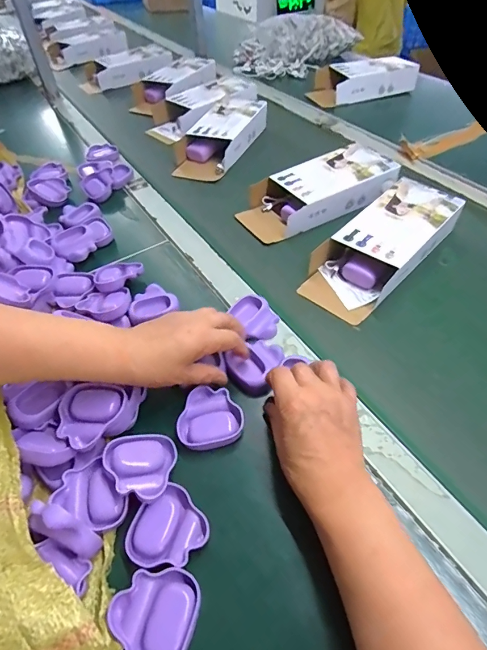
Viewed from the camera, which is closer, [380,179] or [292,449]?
[292,449]

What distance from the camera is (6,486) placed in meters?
0.318

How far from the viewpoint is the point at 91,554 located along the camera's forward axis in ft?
1.013

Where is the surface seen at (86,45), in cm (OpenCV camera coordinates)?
(-45.9, -81.6, 114.0)

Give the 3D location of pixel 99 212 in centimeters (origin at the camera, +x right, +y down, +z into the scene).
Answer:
(-23.2, -18.1, 62.8)

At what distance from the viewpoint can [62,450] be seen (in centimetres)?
34.3

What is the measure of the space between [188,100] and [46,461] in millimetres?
755

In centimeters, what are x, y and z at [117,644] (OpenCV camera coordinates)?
(-8.9, 22.6, 27.7)

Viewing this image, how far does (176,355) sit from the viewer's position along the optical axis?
35.7 centimetres

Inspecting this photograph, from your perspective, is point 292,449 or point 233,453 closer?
point 292,449

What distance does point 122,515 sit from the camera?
0.328 metres

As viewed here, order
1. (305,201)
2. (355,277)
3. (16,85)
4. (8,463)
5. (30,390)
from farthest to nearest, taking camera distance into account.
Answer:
(16,85)
(305,201)
(355,277)
(30,390)
(8,463)

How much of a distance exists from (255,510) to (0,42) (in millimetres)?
1271

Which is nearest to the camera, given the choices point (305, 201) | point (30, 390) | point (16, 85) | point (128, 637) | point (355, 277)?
point (128, 637)

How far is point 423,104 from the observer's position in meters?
0.897

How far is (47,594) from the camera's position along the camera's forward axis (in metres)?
0.257

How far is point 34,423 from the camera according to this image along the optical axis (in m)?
0.365

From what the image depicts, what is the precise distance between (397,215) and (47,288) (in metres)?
0.453

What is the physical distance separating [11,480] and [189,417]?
158 millimetres

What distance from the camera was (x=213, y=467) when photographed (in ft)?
1.208

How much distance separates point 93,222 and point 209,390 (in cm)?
36.1

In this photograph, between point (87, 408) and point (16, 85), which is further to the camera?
point (16, 85)

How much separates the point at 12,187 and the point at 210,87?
0.459 metres
